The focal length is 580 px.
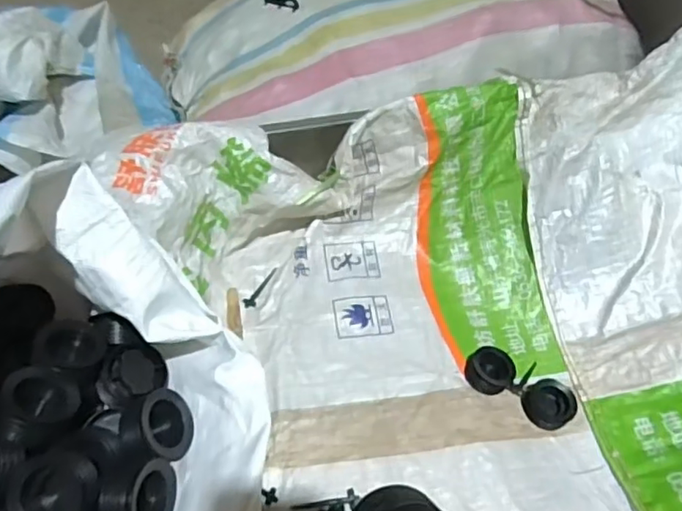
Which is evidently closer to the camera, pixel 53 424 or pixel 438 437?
pixel 53 424

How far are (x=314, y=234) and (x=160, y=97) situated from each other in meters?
0.532

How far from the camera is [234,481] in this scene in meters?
0.450

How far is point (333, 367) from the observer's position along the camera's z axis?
0.790 m

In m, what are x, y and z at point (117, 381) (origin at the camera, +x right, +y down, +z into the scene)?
(-0.204, 0.115, 0.526)

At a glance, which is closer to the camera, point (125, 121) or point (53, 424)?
point (53, 424)

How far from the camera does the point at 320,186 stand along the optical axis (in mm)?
850

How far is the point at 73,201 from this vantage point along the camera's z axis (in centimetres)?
49.6

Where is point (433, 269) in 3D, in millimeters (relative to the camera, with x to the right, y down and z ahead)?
(142, 22, 901)

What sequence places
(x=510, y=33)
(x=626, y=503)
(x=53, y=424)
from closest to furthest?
(x=53, y=424), (x=626, y=503), (x=510, y=33)

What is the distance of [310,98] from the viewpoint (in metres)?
0.928

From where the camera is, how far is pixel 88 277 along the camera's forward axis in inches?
19.69

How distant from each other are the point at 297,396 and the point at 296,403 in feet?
0.034

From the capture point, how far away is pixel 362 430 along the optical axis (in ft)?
2.406

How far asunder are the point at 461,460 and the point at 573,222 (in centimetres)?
37.9

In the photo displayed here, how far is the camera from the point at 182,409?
52.6 cm

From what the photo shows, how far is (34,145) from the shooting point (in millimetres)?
971

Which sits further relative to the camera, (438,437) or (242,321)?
(242,321)

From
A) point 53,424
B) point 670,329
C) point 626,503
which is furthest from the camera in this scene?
point 670,329

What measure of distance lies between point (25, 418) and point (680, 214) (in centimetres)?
85.3

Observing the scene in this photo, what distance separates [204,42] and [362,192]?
0.458 metres

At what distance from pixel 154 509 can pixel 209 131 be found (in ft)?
1.674

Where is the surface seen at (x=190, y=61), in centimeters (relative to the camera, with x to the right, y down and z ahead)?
(-28.4, -36.7, 108.1)
